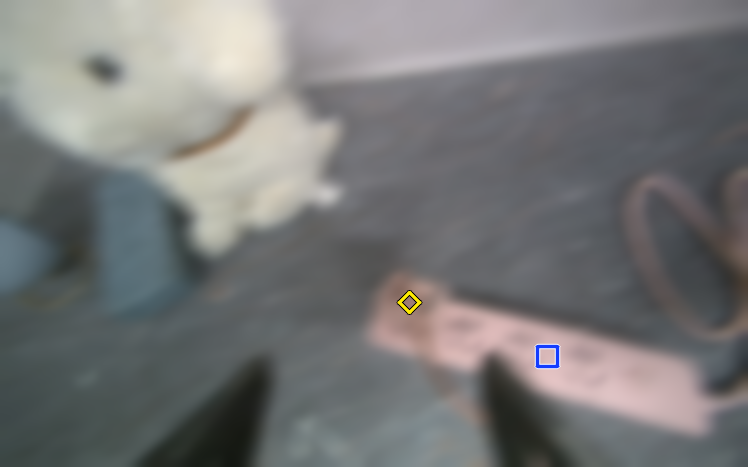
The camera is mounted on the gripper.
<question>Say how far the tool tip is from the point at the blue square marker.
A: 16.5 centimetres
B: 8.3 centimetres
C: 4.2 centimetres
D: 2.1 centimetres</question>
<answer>A: 16.5 centimetres</answer>
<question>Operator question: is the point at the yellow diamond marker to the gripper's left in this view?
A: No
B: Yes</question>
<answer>A: No</answer>
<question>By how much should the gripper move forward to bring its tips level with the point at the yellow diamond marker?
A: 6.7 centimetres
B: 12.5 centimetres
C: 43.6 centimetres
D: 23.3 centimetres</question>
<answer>A: 6.7 centimetres</answer>
